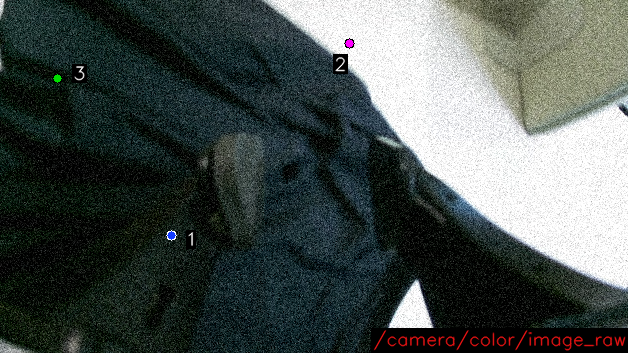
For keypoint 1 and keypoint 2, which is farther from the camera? keypoint 2
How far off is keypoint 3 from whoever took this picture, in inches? 6.5 inches
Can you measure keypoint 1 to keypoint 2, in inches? 11.0 inches
